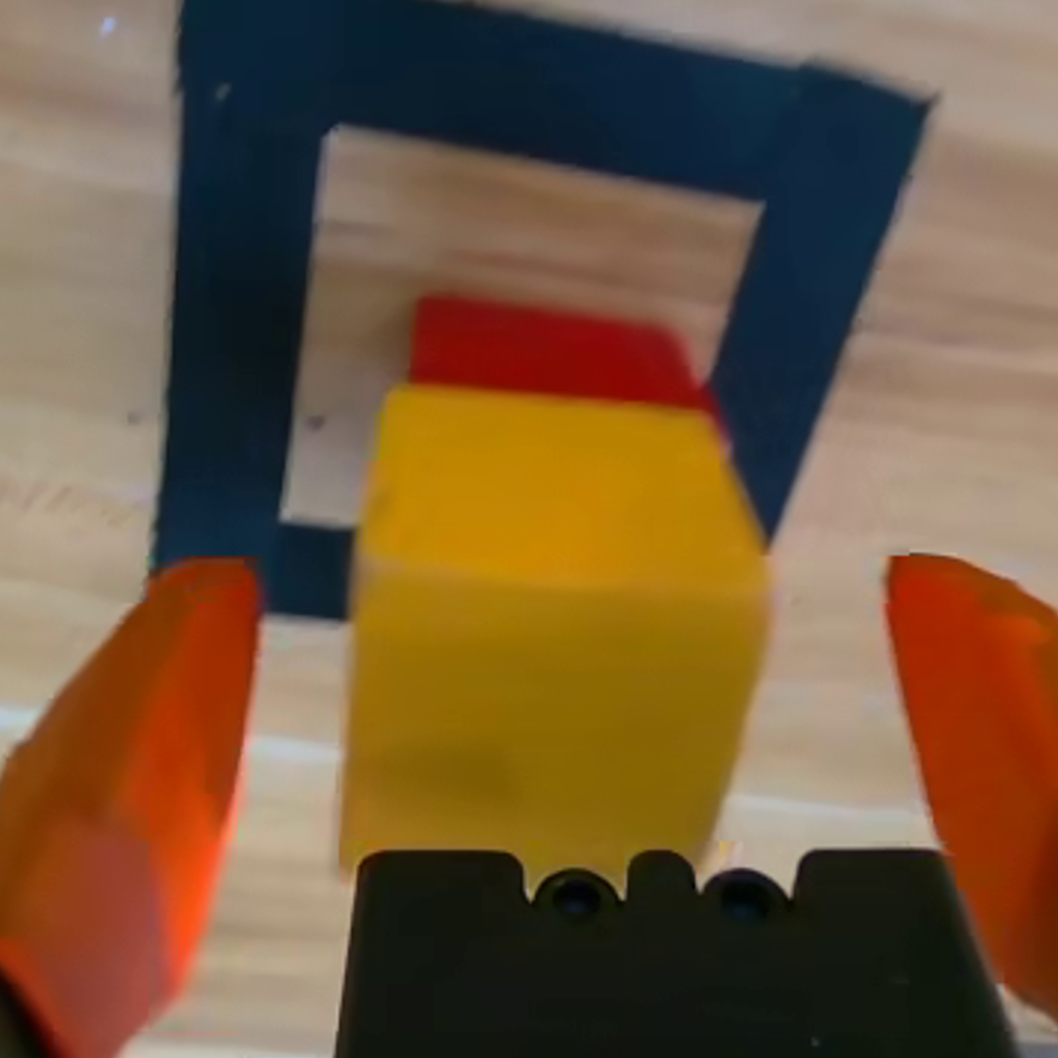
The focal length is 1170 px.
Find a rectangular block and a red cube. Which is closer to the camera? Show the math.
Rectangular block: at (560, 583), depth ~ 10.5 cm
Red cube: at (551, 349), depth ~ 16.3 cm
Compare the depths: 10.5 < 16.3
Closer: rectangular block
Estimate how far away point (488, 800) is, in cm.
11.5
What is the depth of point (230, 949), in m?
0.24
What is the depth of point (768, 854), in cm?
23.6
